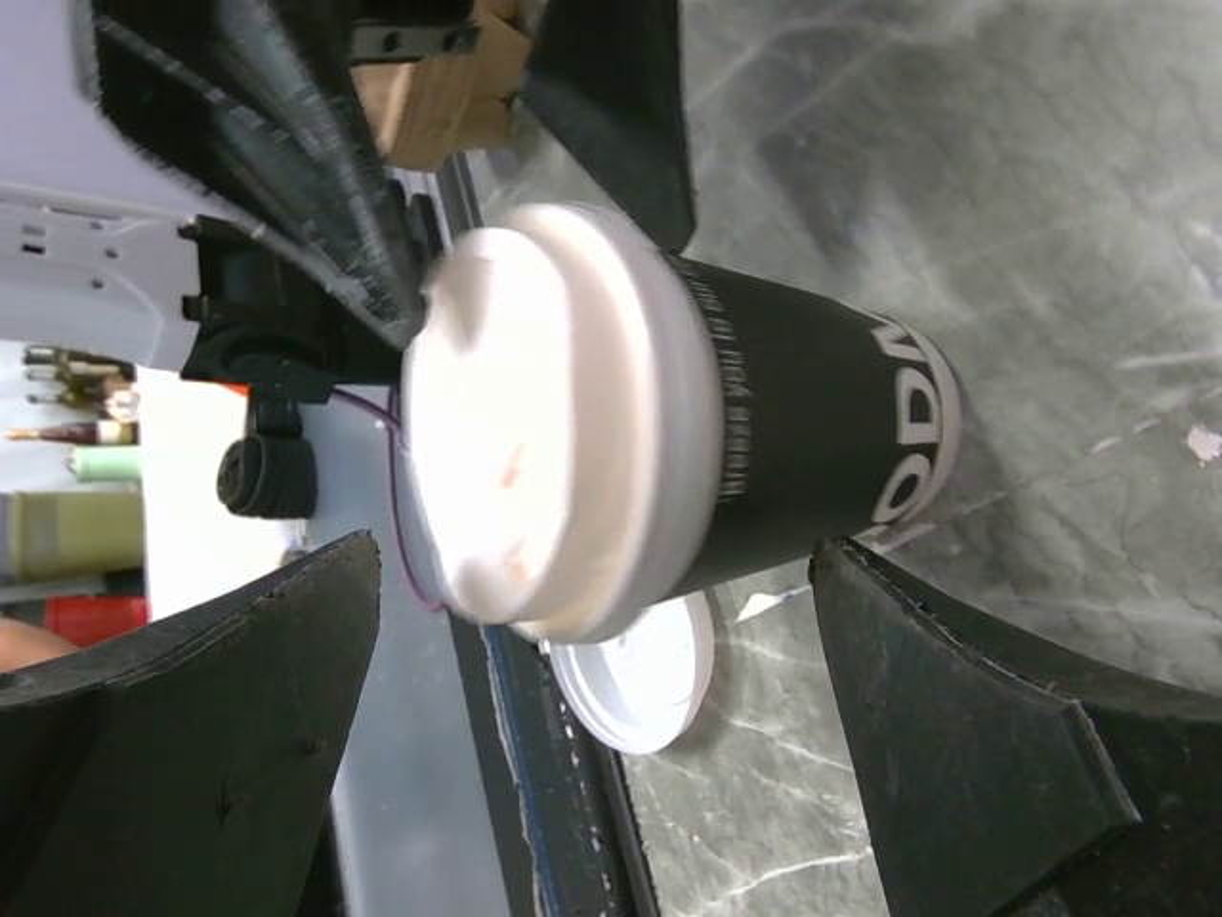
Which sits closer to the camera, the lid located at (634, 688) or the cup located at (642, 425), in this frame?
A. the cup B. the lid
A.
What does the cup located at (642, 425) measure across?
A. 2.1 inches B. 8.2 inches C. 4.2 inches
C.
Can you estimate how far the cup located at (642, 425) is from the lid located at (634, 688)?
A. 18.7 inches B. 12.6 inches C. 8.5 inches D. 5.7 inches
C.
